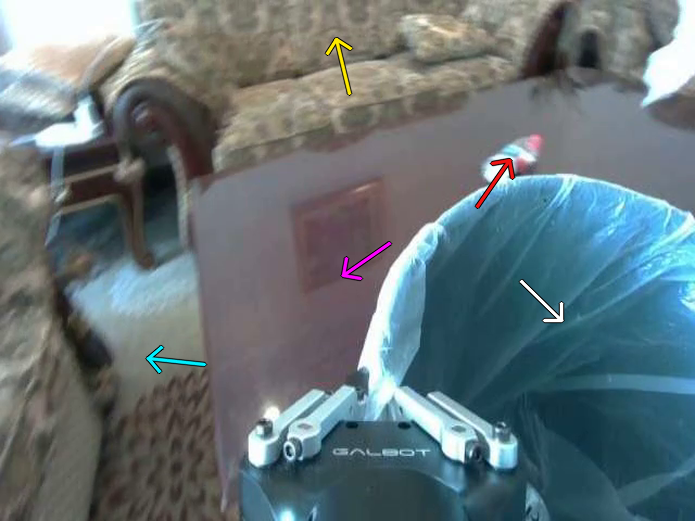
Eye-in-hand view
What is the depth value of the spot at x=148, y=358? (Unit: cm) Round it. About 134 cm
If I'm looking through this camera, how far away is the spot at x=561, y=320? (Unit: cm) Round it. About 25 cm
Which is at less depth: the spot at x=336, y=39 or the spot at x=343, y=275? The spot at x=343, y=275
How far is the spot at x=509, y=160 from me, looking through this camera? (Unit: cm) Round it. About 94 cm
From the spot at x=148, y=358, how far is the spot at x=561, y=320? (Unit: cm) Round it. About 146 cm
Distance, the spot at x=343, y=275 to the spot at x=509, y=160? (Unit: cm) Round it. About 52 cm
